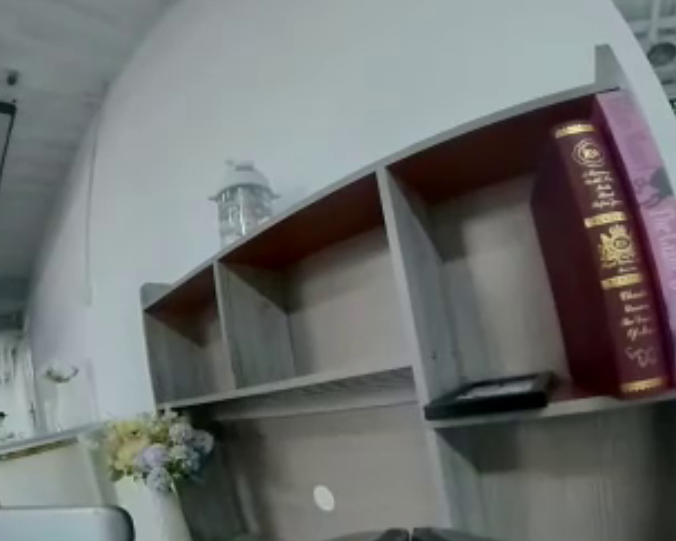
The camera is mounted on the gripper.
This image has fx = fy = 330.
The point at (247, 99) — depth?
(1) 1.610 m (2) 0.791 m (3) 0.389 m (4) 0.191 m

(2)

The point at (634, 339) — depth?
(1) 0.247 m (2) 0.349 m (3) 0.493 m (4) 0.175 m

(4)

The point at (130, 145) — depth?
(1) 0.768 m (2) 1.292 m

(2)

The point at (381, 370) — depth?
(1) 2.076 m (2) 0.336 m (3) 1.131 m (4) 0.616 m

(2)

